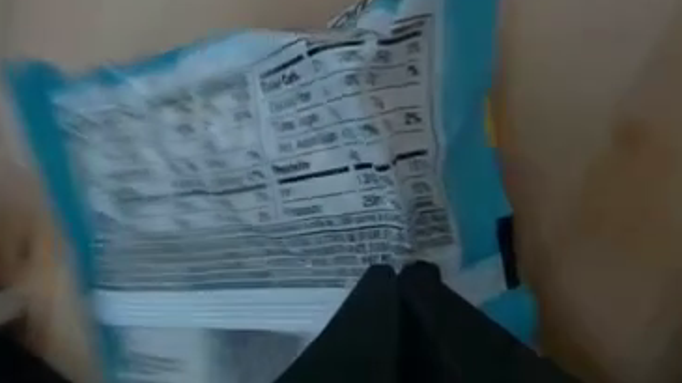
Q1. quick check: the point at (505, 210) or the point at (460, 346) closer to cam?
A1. the point at (460, 346)

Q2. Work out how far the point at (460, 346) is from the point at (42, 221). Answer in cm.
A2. ~19.3 cm

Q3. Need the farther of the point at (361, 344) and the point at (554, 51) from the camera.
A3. the point at (554, 51)

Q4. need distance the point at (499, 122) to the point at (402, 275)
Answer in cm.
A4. ~6.5 cm

